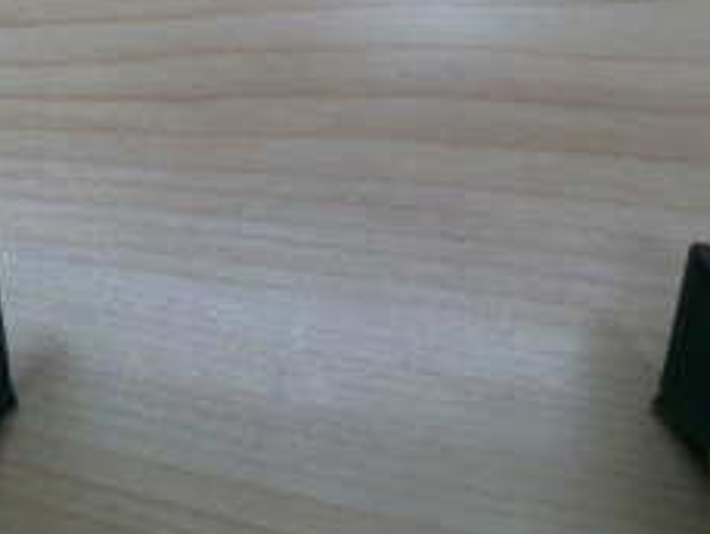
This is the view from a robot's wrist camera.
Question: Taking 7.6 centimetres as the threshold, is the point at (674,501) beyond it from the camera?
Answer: Yes

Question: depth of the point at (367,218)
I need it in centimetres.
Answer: About 11 centimetres

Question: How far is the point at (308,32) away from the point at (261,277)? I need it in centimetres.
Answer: About 5 centimetres

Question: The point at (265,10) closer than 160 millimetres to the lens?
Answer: Yes

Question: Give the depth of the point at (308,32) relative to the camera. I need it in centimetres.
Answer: About 13 centimetres

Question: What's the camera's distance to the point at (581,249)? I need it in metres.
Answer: About 0.11 metres

